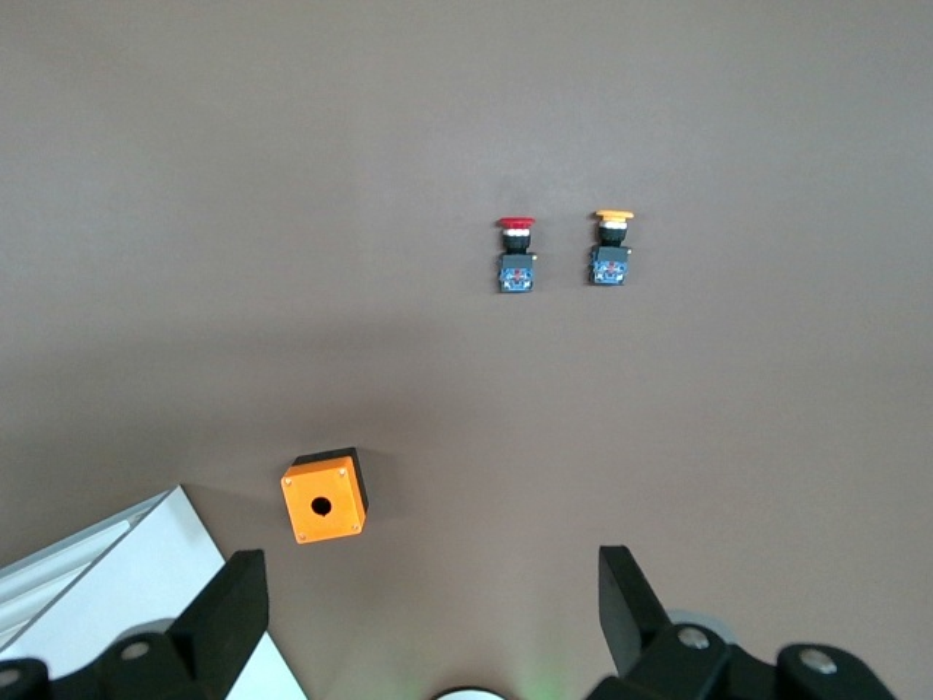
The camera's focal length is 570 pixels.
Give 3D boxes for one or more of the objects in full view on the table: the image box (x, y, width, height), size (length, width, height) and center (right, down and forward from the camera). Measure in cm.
- yellow push button switch: [281, 448, 88, 96]; [8.6, 8.0, 6.4]; [-15.1, 15.4, 63.0] cm

